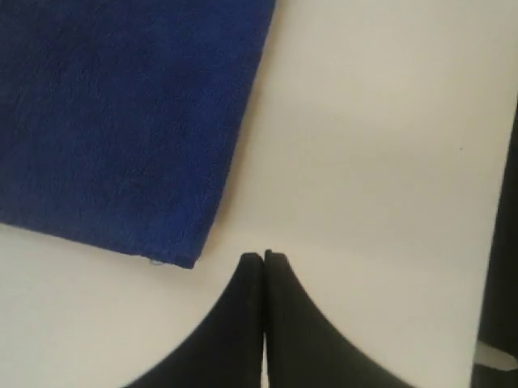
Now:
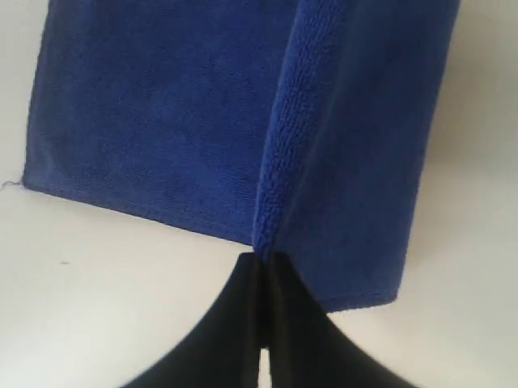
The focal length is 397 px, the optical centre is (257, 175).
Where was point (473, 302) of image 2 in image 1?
[207, 273]
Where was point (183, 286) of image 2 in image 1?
out of view
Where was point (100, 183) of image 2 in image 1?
out of view
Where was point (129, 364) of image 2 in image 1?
out of view
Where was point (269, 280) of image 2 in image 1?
on the gripper
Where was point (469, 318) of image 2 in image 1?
[203, 289]
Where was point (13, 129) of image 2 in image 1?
out of view
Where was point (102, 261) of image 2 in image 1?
out of view
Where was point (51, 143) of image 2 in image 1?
out of view
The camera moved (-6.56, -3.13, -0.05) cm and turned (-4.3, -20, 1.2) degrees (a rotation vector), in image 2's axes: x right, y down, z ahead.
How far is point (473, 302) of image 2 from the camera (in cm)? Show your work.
In image 1: (207, 273)
Lens distortion: small
With the camera's turn undone = (207, 273) rotated by (4.3, 20, -1.2) degrees = (349, 243)
Parallax in x = 349 − 473 = -124 px
Pixels from centre = 349 − 257 = 92 px
Depth = (focal length × move right − pixels from centre × move ahead) / parallax = (397 × (-6.56) − 92 × (-0.05)) / (-124) = (-2604.32 − (-4.6)) / (-124) = -2599.72 / (-124) = 21.0 cm
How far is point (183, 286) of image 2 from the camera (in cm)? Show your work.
In image 1: out of view, so can't triangulate
Depth ≈ 24.8 cm
